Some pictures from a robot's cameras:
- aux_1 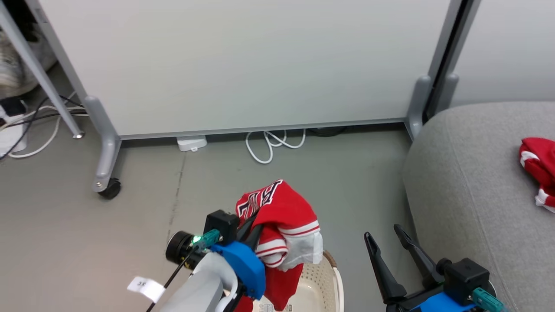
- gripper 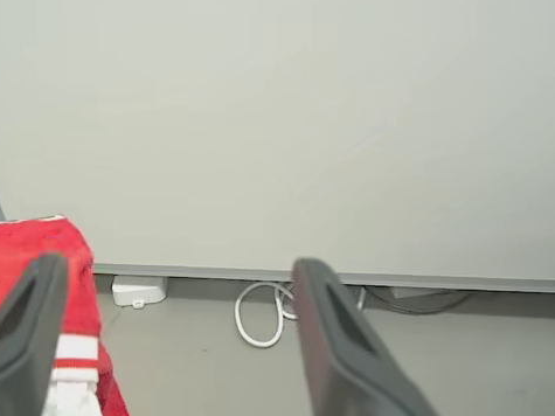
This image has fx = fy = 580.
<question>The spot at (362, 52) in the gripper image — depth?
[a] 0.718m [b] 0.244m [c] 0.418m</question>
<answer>a</answer>
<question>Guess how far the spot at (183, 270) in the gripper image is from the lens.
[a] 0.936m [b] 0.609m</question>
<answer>a</answer>
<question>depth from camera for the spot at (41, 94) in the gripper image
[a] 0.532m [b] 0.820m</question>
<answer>b</answer>
